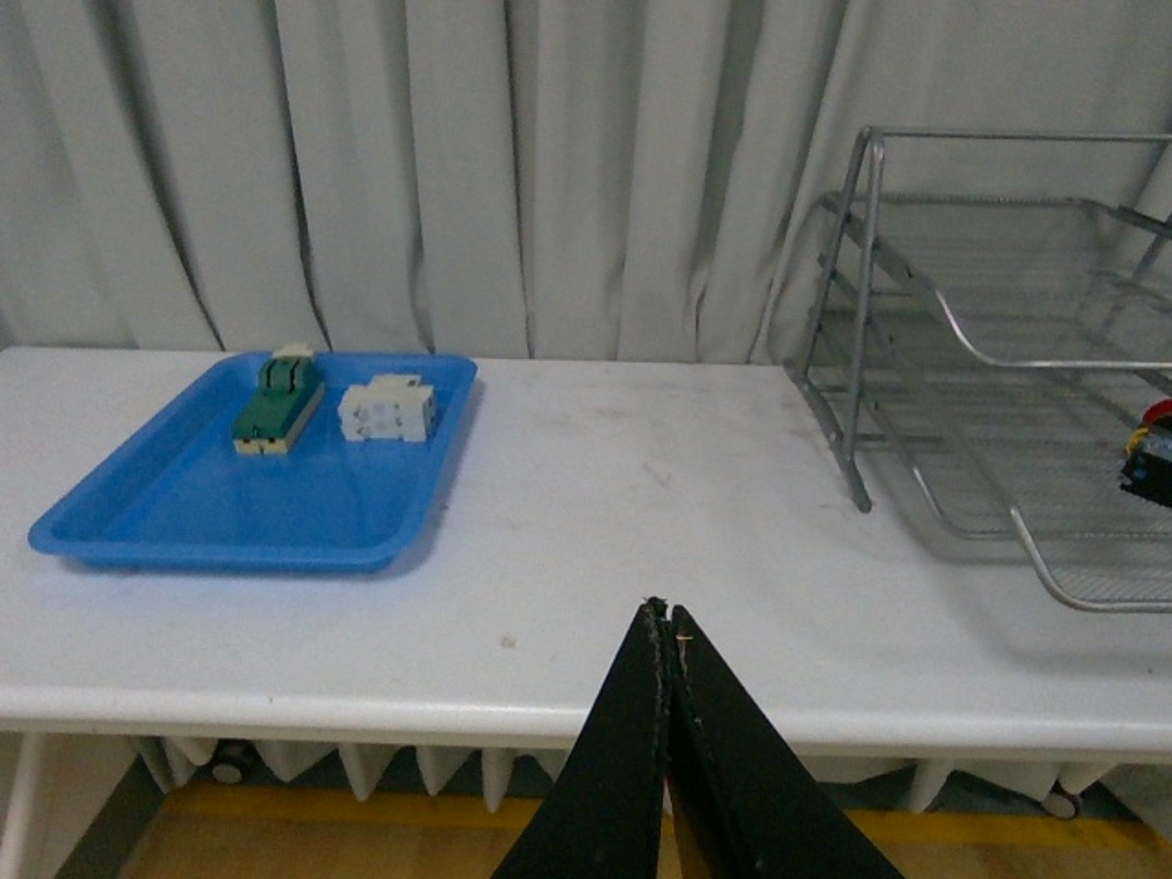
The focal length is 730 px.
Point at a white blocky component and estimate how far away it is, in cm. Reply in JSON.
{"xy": [392, 407], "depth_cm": 63.4}
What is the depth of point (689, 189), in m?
0.678
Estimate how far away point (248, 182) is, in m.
0.692
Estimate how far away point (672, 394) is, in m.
0.747
